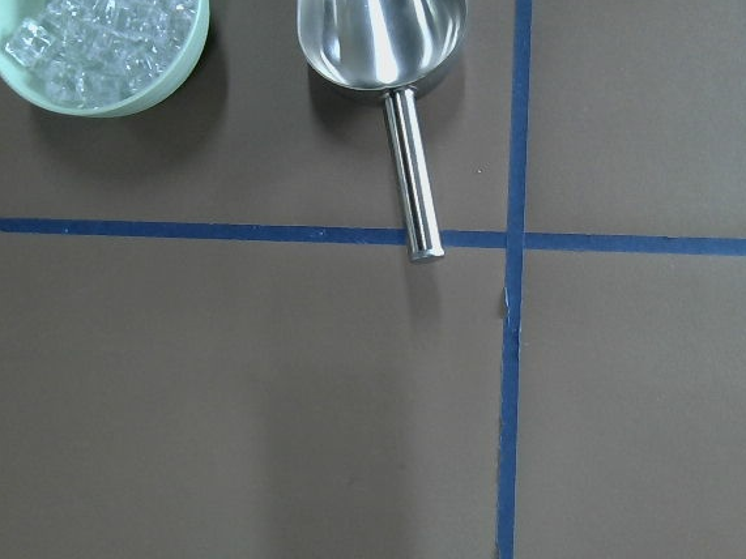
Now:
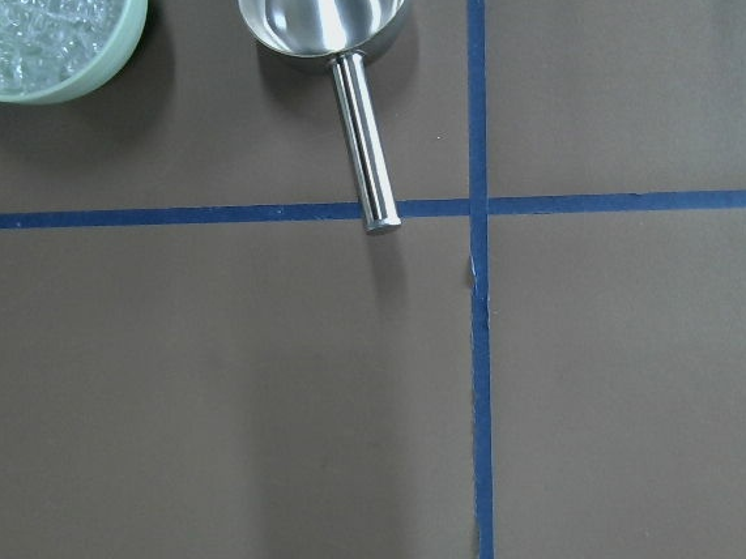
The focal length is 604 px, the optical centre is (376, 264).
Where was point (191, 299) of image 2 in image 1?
[230, 313]
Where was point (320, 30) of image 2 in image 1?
[373, 63]
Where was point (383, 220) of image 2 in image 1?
[428, 250]
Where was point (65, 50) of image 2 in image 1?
[129, 68]
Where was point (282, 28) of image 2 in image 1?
[337, 58]
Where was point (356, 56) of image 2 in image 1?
[408, 92]
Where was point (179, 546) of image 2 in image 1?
[203, 554]
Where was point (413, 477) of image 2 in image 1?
[437, 499]
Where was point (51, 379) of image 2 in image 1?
[88, 382]
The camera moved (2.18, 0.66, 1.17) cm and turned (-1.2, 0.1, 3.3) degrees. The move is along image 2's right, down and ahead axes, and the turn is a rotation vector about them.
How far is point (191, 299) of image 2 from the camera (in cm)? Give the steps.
In image 1: (230, 313)
Lens distortion: small
Without the rotation = (230, 313) rotated by (1.2, -0.1, -3.3) degrees = (232, 309)
Parallax in x = 232 - 191 = 41 px
Pixels from centre = 232 - 376 = -144 px
Depth = (focal length * move right - pixels from centre * move ahead) / parallax = (604 * 2.18 - (-144) * 1.17) / 41 = (1316.72 - (-168.48)) / 41 = 1485.2 / 41 = 36.2 cm
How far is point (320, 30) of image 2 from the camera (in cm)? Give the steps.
In image 1: (373, 63)
Lens distortion: small
Without the rotation = (373, 63) rotated by (1.2, -0.1, -3.3) degrees = (360, 49)
Parallax in x = 360 - 320 = 40 px
Pixels from centre = 360 - 376 = -16 px
Depth = (focal length * move right - pixels from centre * move ahead) / parallax = (604 * 2.18 - (-16) * 1.17) / 40 = (1316.72 - (-18.72)) / 40 = 1335.44 / 40 = 33.4 cm
